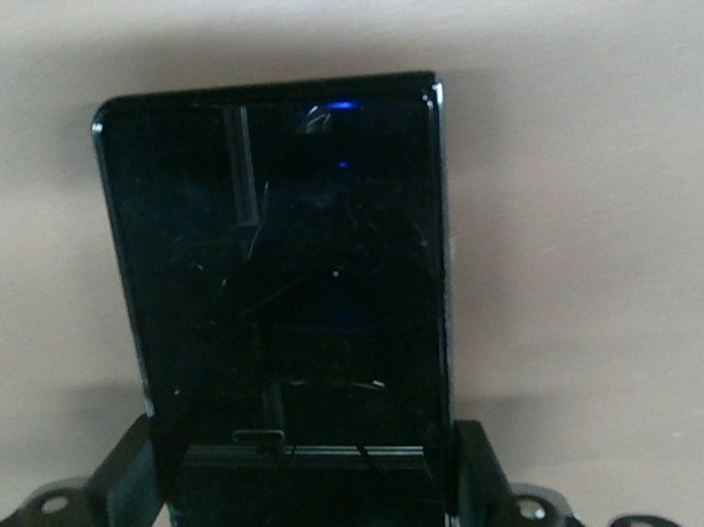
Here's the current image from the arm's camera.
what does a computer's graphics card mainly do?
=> renders images for the display
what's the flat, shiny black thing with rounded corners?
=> looks like a phone
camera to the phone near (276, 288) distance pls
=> 12.6 cm.
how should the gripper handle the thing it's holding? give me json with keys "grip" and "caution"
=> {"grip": "hold it gently by its side edges", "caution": "avoid squeezing hard or scratching the glossy face"}
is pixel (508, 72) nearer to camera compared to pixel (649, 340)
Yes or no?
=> Yes.
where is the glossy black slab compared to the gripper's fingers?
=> the glossy black slab is between the gripper's two fingers.
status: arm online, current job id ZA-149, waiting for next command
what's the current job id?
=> ZA-149
